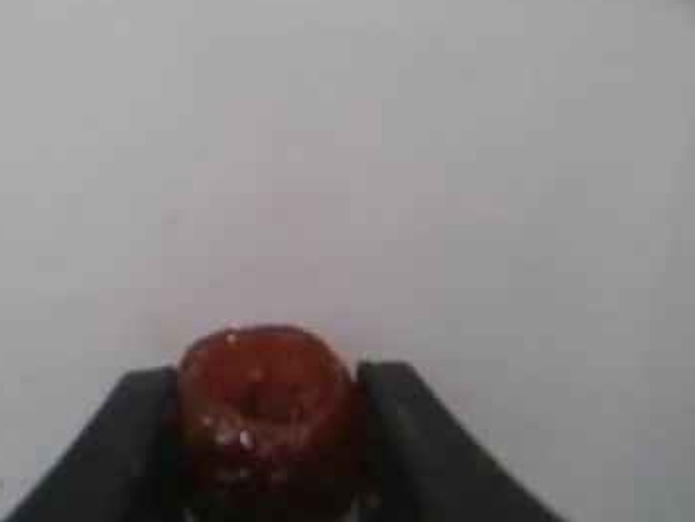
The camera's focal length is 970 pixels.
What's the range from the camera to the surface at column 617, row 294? Roughly 4.9 in.
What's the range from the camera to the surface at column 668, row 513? Roughly 5.1 in.
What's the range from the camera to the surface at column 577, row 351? Roughly 5.0 in.
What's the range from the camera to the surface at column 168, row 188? Roughly 4.8 in.
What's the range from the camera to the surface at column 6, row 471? Roughly 5.1 in.
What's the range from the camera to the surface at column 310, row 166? Roughly 4.8 in.
